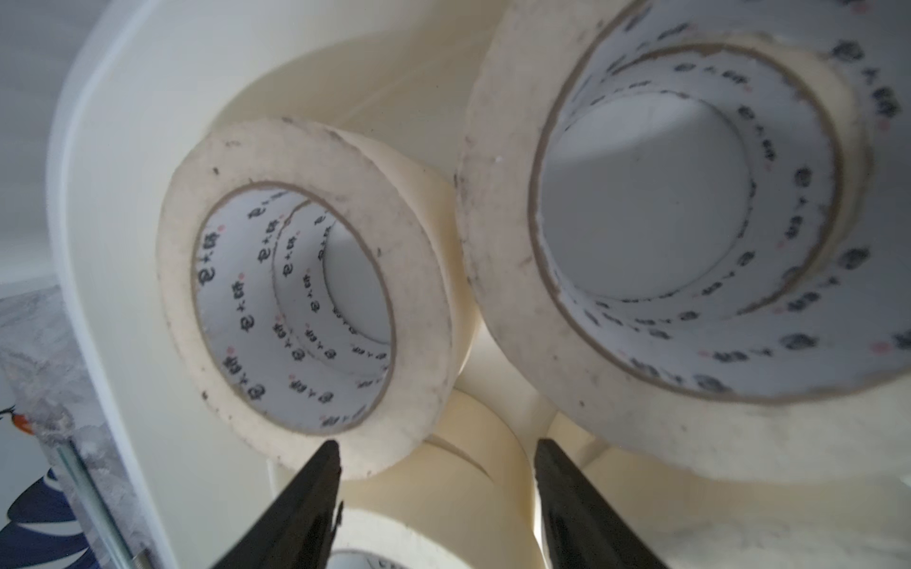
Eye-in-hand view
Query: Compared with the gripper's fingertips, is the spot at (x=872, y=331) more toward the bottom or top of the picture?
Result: The spot at (x=872, y=331) is nearer the top of the picture than the gripper's fingertips.
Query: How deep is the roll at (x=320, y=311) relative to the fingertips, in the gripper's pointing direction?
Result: The roll at (x=320, y=311): 8.2 centimetres.
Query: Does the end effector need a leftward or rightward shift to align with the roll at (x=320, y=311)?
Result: Left, I think.
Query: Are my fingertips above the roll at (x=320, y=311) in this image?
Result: No.
